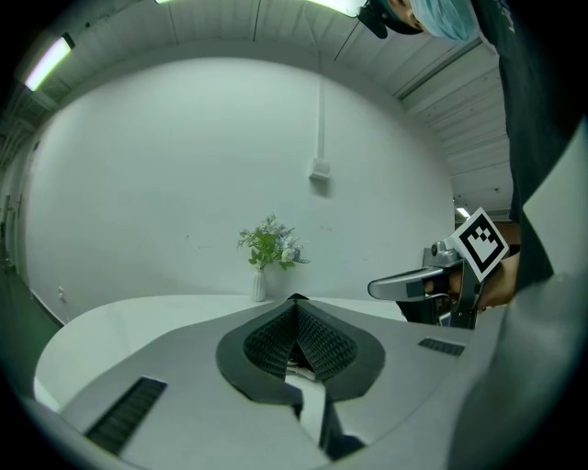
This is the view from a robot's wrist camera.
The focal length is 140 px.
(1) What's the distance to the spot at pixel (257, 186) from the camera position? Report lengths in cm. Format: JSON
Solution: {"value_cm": 56.9}
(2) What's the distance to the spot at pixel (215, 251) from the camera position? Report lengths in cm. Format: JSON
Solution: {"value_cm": 51.4}
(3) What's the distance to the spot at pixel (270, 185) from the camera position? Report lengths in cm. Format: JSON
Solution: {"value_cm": 58.4}
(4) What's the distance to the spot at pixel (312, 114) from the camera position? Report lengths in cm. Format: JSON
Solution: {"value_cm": 66.2}
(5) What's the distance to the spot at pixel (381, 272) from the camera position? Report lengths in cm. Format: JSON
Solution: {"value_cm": 74.4}
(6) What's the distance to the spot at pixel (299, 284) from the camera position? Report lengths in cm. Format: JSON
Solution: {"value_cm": 60.2}
